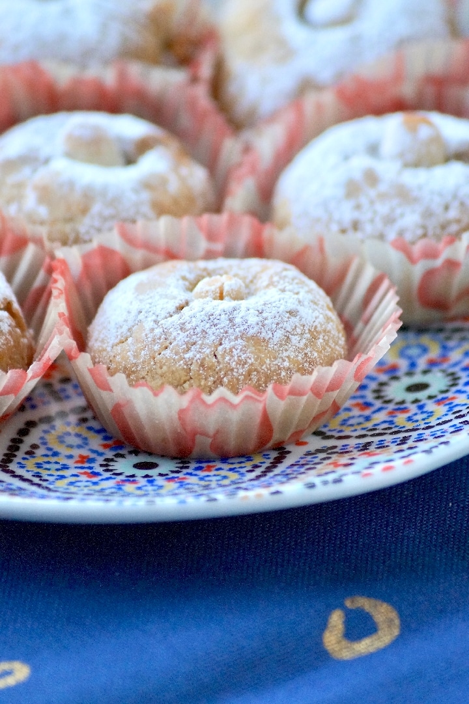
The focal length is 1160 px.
[request] Can you tell how far point x=264, y=276 is from the camera? Use cm.
[reply] ~21.7 cm
[request] Work out whether point x=357, y=290 or the pink and white paper liner at x=216, y=408 is the more distant one.
[reply] point x=357, y=290
[request] Is the powdered sugar dusted cookie at x=215, y=324 out past 10 cm from the camera? Yes or no?
[reply] yes
[request] Camera-to-point x=34, y=458 range? Use cm.
[reply] ~19.9 cm
[request] Give me the depth of point x=235, y=417. Use cm.
[reply] ~19.2 cm
[request] Tell me the distance between the pink and white paper liner at x=216, y=408 and the powdered sugar dusted cookie at x=215, y=324. Use cm.
[reply] ~1.8 cm
